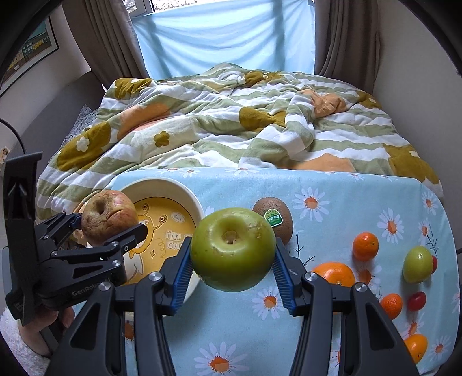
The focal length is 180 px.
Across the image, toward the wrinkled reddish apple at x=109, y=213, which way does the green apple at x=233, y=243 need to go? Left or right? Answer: left
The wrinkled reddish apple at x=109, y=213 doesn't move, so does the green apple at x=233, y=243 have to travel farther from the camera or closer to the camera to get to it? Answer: farther
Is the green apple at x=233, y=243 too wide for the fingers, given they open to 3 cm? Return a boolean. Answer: True
